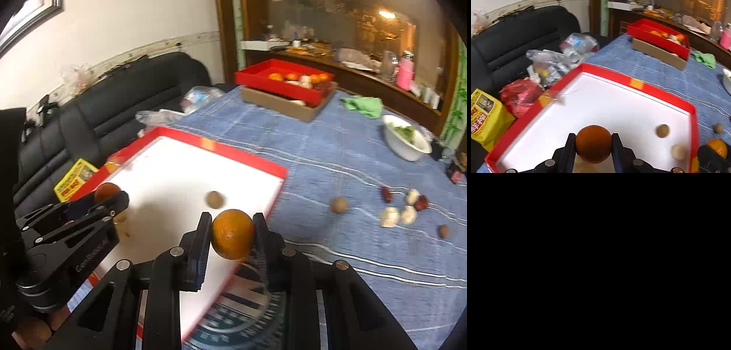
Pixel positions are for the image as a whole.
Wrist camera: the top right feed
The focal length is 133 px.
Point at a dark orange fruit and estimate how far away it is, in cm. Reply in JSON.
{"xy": [593, 144], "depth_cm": 10.4}
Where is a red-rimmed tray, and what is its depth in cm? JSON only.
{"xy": [637, 83], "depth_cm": 25.3}
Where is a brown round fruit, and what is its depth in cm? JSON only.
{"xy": [662, 131], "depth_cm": 18.0}
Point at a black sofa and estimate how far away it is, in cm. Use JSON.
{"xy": [482, 58], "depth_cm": 62.2}
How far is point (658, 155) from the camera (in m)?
0.170
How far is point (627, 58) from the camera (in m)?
0.377
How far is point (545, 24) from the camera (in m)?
0.876
